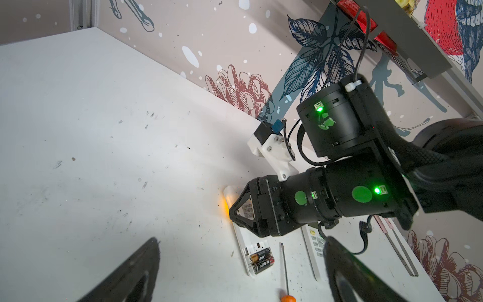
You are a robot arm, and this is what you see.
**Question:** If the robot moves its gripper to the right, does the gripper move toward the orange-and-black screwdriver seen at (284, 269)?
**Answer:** yes

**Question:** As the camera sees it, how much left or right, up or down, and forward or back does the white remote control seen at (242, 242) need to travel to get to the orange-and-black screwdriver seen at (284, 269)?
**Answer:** right by 7.0 centimeters / down by 5.2 centimeters / forward by 1.9 centimeters

